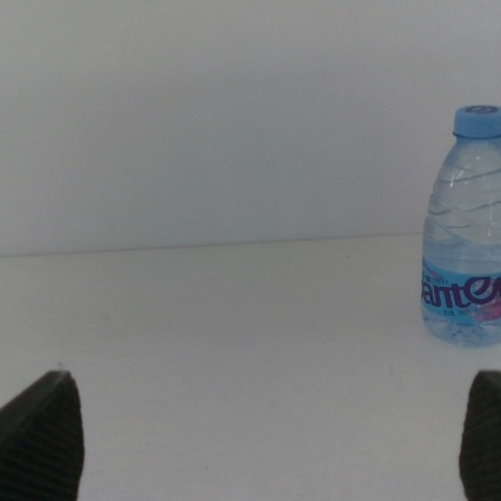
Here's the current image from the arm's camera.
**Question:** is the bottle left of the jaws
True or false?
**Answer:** false

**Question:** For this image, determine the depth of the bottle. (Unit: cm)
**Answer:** about 41.5 centimetres

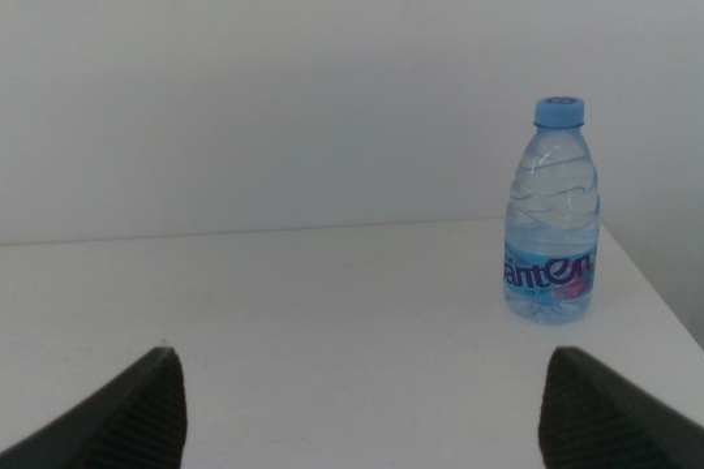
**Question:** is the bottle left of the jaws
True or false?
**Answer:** false

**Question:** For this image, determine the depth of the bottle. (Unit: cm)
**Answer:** about 41.3 centimetres

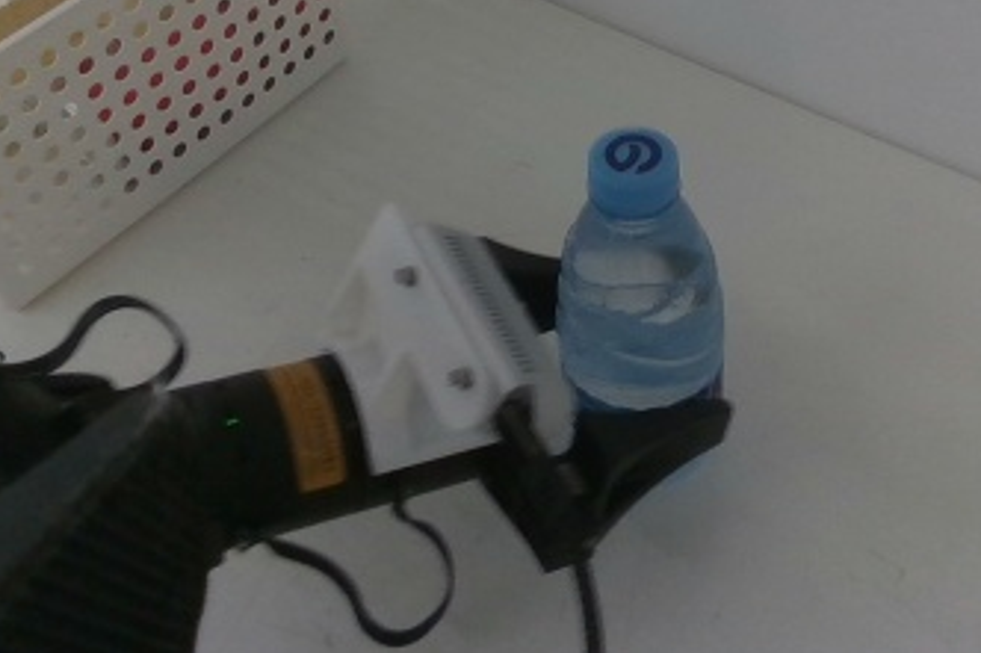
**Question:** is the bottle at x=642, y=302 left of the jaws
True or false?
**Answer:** false

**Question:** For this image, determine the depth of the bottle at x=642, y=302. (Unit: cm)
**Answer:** about 46.3 centimetres

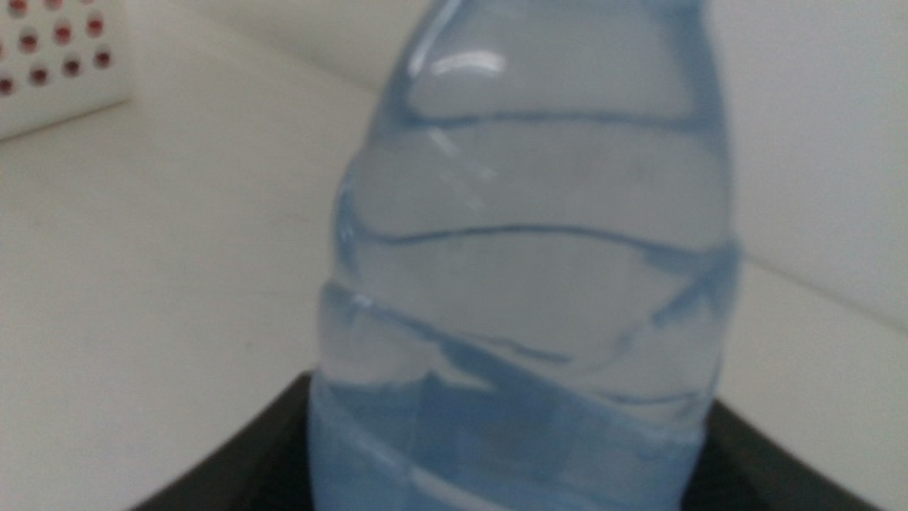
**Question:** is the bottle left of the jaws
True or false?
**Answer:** false

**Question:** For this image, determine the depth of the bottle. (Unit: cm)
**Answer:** about 25.1 centimetres

